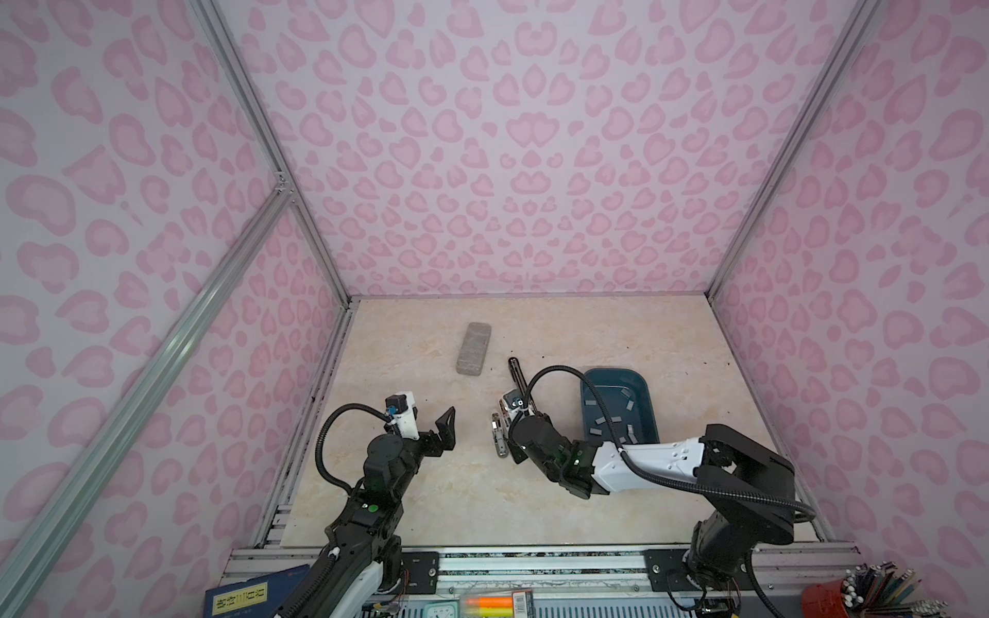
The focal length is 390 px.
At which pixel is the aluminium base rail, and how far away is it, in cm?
(780, 567), 76.0 cm
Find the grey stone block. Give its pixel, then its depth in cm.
(472, 357), 104.6 cm
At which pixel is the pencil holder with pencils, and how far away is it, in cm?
(872, 590), 62.6 cm
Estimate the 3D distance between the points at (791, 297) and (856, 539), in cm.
53.2
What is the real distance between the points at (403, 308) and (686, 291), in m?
0.922
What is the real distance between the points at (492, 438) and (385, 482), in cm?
34.2
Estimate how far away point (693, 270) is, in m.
1.204
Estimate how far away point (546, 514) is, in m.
0.821
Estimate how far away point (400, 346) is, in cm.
111.9
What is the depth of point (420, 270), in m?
1.196
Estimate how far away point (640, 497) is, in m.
0.844
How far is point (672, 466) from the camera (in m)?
0.503
